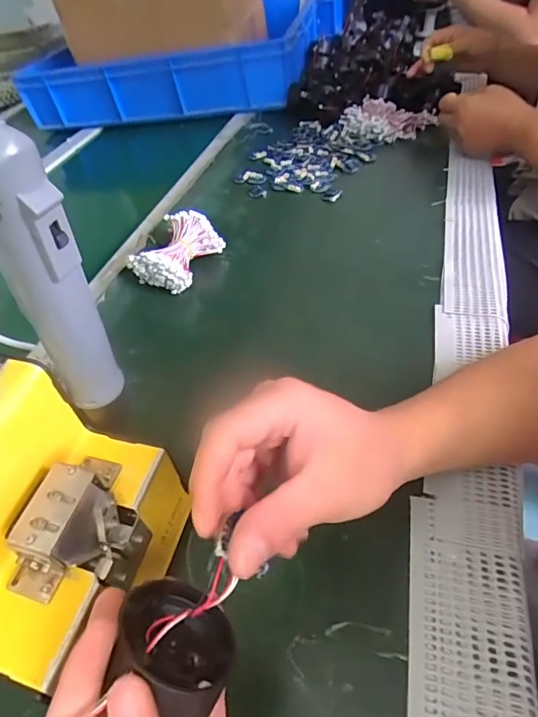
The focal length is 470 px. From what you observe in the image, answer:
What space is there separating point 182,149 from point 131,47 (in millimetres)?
241

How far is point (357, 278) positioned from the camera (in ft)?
1.674

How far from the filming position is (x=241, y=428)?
0.706 feet

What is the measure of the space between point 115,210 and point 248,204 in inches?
25.64

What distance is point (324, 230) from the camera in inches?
22.33

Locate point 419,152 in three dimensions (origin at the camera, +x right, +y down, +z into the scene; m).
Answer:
(0.231, -0.318, 0.694)

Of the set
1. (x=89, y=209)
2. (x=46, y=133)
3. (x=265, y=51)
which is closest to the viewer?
(x=265, y=51)

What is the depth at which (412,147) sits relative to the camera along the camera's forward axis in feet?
2.314

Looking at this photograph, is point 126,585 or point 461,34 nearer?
point 126,585

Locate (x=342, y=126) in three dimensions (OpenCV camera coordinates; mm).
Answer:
(121, -384, 740)

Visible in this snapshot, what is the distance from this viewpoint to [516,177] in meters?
0.726

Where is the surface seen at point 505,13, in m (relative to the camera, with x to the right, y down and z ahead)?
(0.545, -0.796, 1.014)

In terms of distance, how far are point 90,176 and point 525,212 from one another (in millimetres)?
909

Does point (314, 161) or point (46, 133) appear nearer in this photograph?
point (314, 161)

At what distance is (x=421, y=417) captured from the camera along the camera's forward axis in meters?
0.276

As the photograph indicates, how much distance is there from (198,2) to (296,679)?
1.012 metres

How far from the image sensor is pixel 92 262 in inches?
48.64

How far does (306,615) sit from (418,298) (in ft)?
1.038

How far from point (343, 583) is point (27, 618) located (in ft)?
0.564

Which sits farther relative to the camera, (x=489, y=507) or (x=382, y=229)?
(x=382, y=229)

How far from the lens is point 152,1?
832mm

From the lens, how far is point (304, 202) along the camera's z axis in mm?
628

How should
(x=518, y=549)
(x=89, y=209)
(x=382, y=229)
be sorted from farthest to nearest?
(x=89, y=209), (x=382, y=229), (x=518, y=549)
